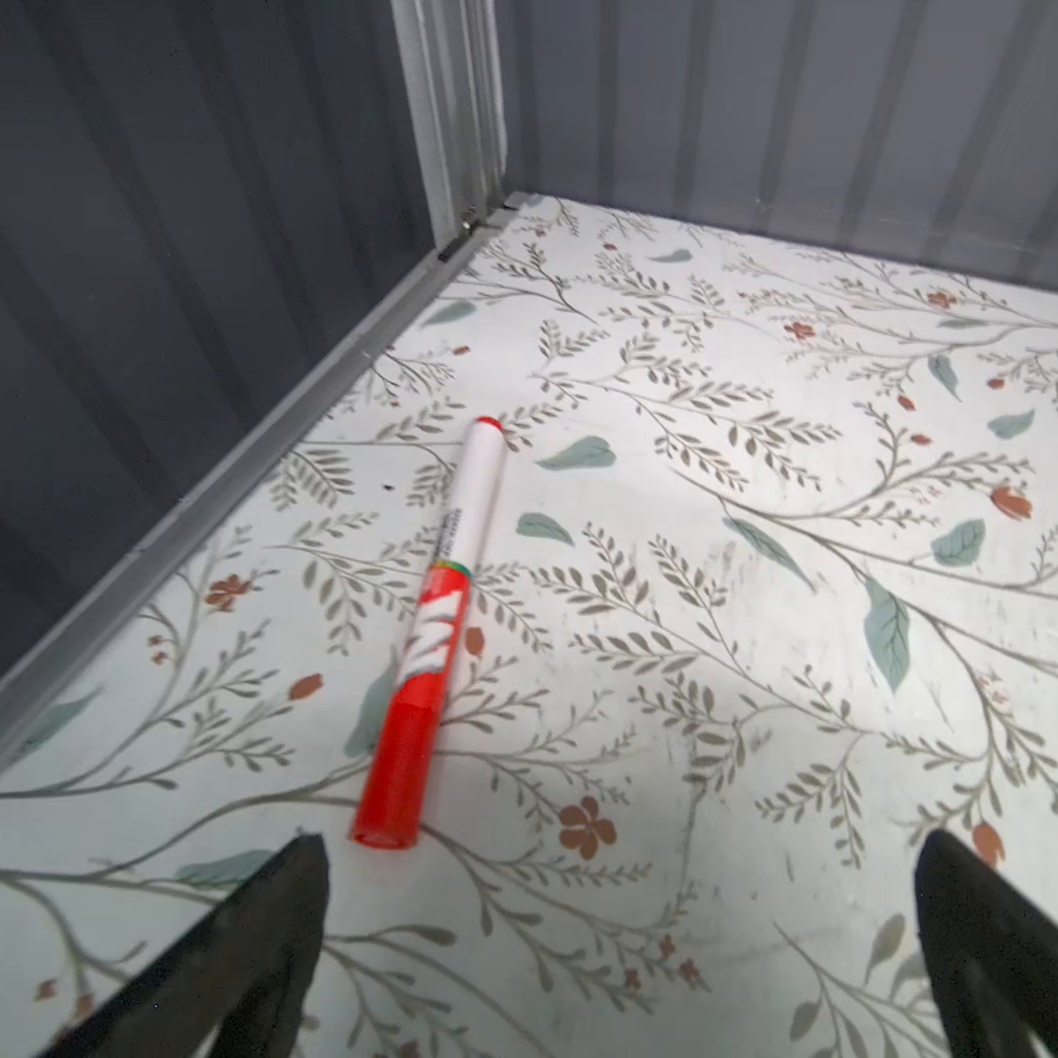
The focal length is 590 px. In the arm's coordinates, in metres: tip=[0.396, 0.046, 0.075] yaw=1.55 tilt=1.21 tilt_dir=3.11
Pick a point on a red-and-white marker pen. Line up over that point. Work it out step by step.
Red-and-white marker pen: at (435, 632)
Going straight down, the gripper lands at: (606, 953)
Offset right in the picture ~ -0.050 m
Offset up in the picture ~ 0.071 m
Picture right, in the arm's axes = (cos(yaw), sin(yaw)) = (cos(1.55), sin(1.55)) = (0.021, 1.000)
Picture up, in the arm's axes = (-sin(yaw), cos(yaw)) = (-1.000, 0.021)
Move = offset right * picture right + offset up * picture up = -0.050 * (0.021, 1.000) + 0.071 * (-1.000, 0.021) = (-0.072, -0.049) m
Target = tip + move = (0.396, 0.046) + (-0.072, -0.049) = (0.324, -0.003) m
Distance to move = sqrt((-0.072)**2 + (-0.049)**2) = 0.087 m
Lined up before moving (within 0.02 m)? 0.087 >= 0.02, so no
